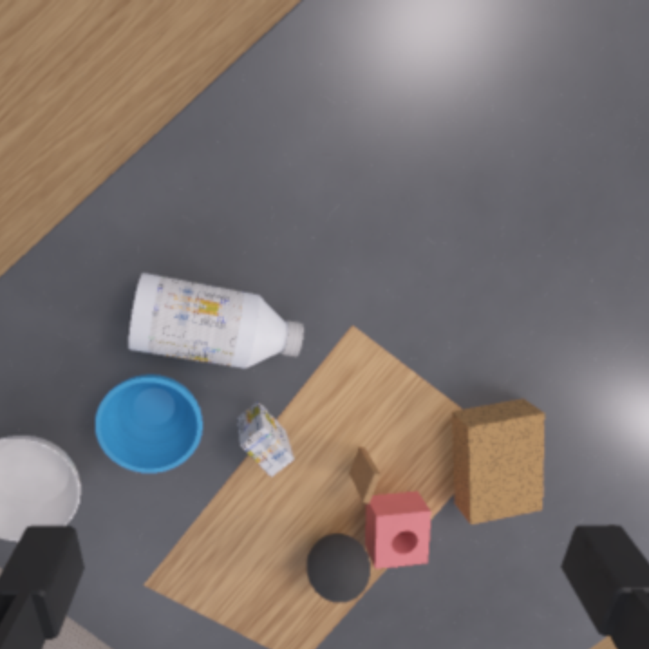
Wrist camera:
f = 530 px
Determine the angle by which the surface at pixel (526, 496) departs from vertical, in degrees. 90
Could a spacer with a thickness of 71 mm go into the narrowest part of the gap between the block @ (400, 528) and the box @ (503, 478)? No
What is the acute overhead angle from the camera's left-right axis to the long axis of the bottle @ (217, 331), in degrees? 14
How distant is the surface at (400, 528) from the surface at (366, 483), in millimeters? 74
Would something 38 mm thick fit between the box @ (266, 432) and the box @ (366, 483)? Yes
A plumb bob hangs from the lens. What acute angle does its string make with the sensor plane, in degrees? 71
